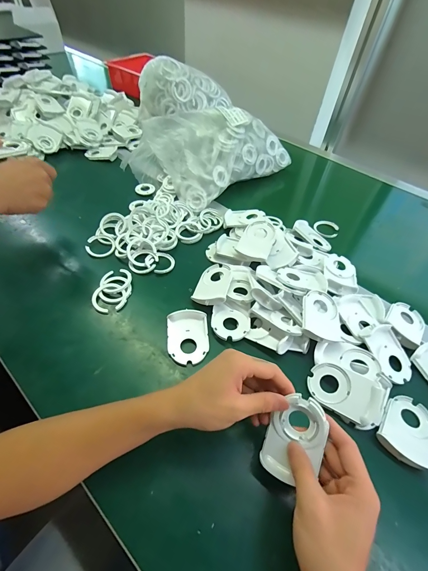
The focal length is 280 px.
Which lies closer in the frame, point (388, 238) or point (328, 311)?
point (328, 311)

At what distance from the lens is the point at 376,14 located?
62.7 centimetres

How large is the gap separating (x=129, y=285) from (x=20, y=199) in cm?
18.6

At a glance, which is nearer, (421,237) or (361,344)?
(361,344)

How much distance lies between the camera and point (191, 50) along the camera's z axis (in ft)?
4.805

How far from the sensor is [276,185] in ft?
2.533

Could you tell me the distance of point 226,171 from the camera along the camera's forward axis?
0.630m

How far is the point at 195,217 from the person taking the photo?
0.602 meters

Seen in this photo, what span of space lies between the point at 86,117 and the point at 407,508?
1.046 meters

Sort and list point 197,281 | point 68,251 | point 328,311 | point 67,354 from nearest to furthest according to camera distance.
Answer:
point 67,354, point 328,311, point 197,281, point 68,251

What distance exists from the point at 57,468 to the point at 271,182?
0.723 metres

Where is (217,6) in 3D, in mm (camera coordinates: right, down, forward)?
(15, -1358, 1379)

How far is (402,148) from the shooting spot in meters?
2.002

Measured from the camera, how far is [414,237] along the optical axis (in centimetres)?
219.6

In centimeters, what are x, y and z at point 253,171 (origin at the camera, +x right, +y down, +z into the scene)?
(9.6, -27.6, 68.8)

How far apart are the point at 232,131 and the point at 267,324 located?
17.88 inches

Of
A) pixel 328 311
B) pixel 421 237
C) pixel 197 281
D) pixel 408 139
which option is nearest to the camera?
pixel 328 311

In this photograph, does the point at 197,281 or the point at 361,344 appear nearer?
the point at 361,344

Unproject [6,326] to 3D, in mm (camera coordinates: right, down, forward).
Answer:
(-336, 67, 458)

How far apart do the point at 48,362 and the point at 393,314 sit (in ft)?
1.724

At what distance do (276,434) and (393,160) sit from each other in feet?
7.878

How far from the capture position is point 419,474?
1.053ft

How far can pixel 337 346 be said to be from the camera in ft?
1.331
